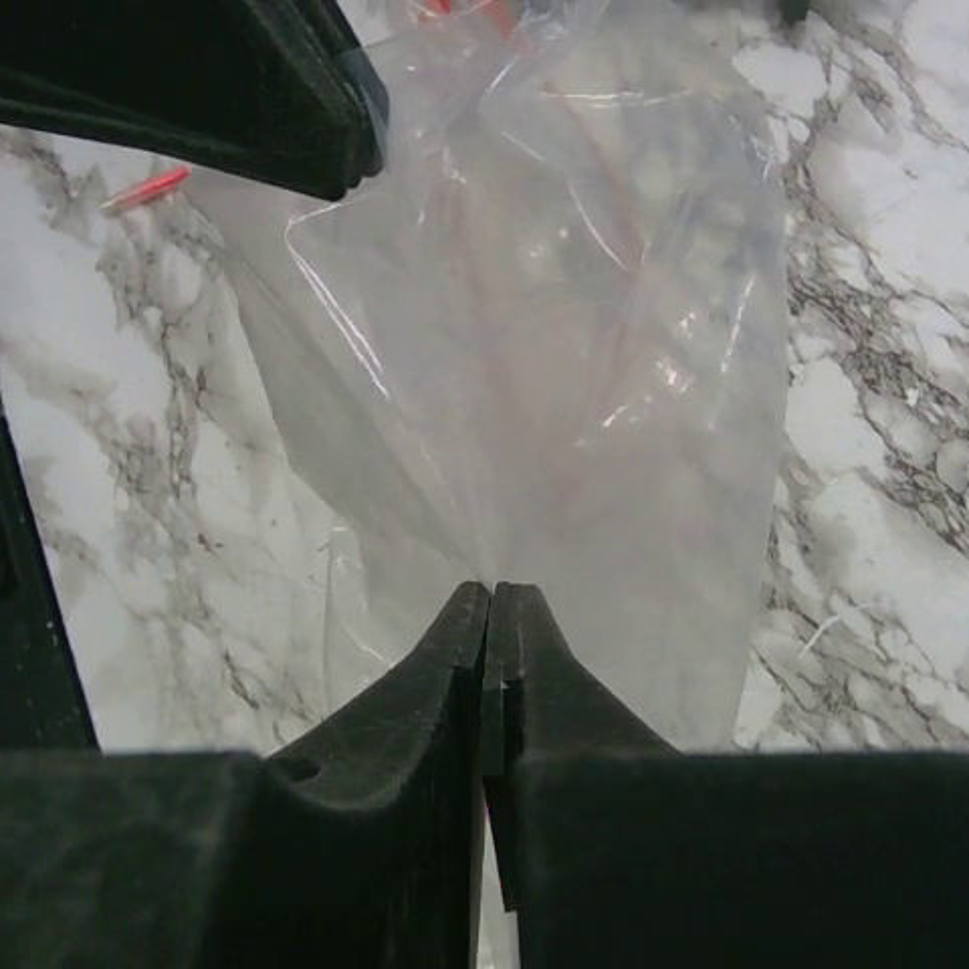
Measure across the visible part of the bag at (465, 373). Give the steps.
Actual size ≈ 25.7 cm
Endpoints: (261, 373), (784, 373)
Size in the image = 784 - 261 = 523 px
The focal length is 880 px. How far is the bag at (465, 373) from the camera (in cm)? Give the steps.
Distance = focal length × actual size / size in the image = 880 × 25.7 / 523 = 43.2 cm
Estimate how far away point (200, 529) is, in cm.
41.6
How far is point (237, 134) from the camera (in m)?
0.118
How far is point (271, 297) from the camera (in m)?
0.452
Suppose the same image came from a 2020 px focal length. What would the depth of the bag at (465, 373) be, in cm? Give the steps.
Distance = focal length × actual size / size in the image = 2020 × 25.7 / 523 = 99.3 cm
